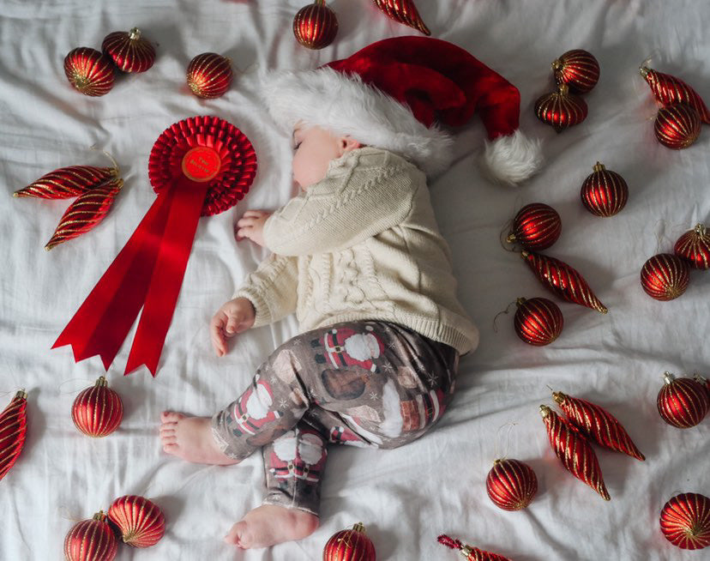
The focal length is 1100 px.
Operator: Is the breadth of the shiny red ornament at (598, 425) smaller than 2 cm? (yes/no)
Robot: no
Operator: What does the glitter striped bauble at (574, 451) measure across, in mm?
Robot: about 34 mm
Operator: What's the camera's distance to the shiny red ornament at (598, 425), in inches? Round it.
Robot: about 45 in
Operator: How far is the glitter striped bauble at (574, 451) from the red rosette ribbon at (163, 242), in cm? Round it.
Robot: about 51 cm
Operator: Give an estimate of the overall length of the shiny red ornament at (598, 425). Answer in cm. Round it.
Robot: about 12 cm
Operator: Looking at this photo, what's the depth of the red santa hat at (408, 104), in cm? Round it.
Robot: about 122 cm
